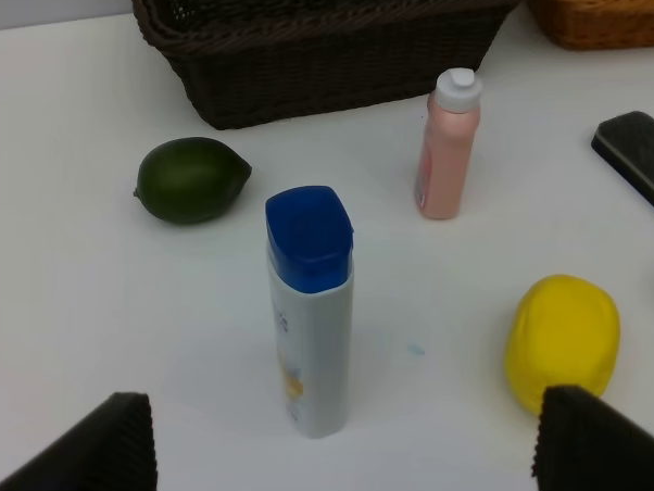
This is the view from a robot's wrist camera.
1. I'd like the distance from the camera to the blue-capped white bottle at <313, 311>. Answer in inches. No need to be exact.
About 11in.
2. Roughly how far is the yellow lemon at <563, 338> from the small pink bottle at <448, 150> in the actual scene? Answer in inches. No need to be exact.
Estimated: 6in.
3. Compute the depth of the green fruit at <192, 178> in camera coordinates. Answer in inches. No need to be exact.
The camera is 18in from the green fruit at <192, 178>.
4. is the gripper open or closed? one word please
open
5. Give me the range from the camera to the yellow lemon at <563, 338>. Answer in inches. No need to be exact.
Close to 14in.
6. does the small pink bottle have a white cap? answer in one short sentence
yes, the pink bottle has a white cap.
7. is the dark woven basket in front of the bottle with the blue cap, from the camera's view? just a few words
no, it's behind it
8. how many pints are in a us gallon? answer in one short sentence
there are 8 pints in a us gallon.
